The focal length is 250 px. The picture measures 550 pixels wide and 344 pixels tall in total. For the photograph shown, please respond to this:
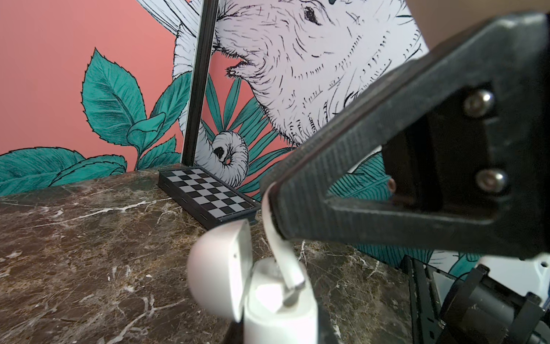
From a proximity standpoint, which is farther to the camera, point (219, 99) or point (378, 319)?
point (219, 99)

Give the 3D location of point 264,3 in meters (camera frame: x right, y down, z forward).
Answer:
(-0.029, -0.435, 0.688)

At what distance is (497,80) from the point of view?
0.067 meters

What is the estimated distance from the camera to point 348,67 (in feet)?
2.019

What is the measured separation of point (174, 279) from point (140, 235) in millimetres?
121

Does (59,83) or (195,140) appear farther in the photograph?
(195,140)

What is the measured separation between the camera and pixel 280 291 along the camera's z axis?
0.075 meters

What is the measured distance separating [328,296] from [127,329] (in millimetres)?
298

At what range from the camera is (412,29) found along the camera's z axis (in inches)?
21.50

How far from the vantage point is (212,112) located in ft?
2.699

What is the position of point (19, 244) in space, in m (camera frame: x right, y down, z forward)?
(-0.369, 0.098, 0.362)

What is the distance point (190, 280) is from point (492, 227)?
9.1 cm

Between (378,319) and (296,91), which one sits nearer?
(378,319)

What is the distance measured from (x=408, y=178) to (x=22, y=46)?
64.5 cm

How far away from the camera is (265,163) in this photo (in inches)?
30.01

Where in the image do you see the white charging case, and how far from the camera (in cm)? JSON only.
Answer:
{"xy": [278, 332], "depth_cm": 6.2}

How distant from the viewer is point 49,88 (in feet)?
1.632

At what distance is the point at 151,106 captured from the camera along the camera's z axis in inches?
27.74
